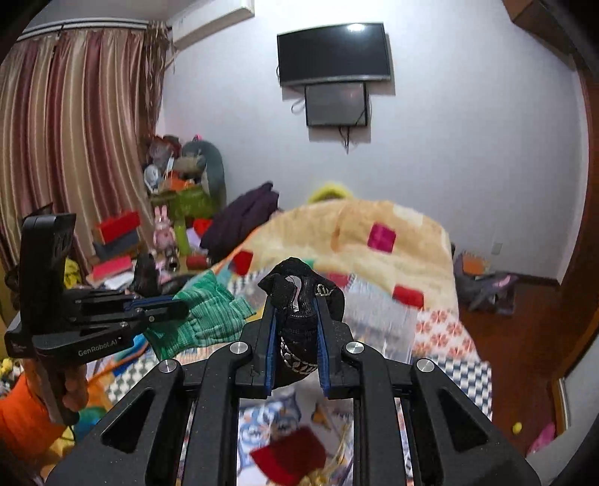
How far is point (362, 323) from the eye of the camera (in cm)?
42.6

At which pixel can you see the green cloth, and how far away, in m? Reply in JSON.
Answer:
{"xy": [210, 317], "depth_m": 0.189}

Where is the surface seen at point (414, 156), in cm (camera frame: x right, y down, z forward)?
(76.8, -57.3, 122.7)

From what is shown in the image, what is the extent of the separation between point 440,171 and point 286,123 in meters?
1.087

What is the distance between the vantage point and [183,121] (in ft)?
5.780

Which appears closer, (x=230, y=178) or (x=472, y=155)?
(x=472, y=155)

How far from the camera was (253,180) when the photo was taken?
1.765 meters

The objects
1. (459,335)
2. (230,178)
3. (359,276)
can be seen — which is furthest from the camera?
(230,178)

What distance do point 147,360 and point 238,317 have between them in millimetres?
235

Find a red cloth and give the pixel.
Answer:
[292,457]

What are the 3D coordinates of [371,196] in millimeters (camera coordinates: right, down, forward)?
(526, -346, 1465)

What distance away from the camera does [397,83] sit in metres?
1.049

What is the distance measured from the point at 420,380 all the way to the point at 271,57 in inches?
73.29

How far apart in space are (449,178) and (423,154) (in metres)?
0.229

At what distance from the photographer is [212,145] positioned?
5.523ft

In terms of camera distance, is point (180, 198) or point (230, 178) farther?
point (230, 178)

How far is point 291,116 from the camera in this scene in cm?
142.4

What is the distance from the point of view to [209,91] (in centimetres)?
154.1

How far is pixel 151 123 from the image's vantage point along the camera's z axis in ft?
5.515
